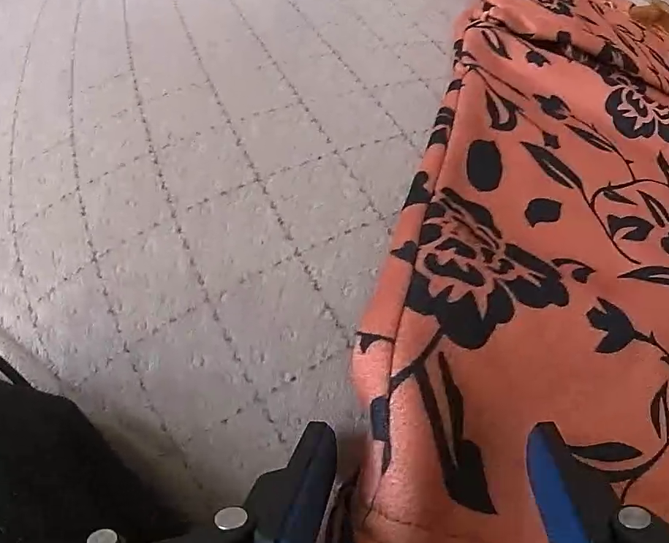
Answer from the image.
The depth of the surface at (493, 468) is 109 mm.
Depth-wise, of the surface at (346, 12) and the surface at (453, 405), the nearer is the surface at (453, 405).
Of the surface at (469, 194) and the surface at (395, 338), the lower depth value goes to the surface at (395, 338).
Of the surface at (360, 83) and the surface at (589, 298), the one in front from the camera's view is the surface at (589, 298).
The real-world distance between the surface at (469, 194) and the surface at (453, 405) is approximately 85 mm.
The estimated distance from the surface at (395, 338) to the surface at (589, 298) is 79 mm.
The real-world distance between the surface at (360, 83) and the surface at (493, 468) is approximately 176 mm.
